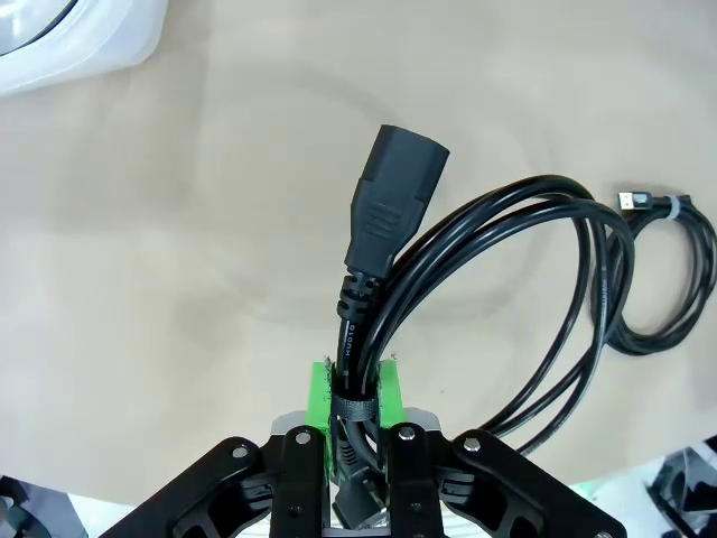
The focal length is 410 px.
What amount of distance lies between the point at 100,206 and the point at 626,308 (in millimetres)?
418

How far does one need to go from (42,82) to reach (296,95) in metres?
0.17

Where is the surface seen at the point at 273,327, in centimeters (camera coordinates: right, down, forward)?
(-5.6, 3.5, 26.8)

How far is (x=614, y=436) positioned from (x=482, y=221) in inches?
14.57

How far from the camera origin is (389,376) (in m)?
0.13

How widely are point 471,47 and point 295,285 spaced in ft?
0.64

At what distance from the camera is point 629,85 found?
24.4cm

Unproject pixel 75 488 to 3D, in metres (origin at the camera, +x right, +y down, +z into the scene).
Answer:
(-0.282, 0.212, 0.294)

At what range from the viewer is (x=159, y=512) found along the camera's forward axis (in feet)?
0.24

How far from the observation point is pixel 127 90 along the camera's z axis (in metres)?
0.21

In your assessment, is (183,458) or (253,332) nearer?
(253,332)

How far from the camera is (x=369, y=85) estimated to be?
0.23 meters

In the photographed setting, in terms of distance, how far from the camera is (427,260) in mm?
123

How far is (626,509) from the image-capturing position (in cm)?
49.2

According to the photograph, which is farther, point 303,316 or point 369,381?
point 303,316

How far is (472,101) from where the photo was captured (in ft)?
0.79

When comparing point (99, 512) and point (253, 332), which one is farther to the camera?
point (99, 512)

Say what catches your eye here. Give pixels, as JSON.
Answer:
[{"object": "coiled cable", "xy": [387, 213]}]
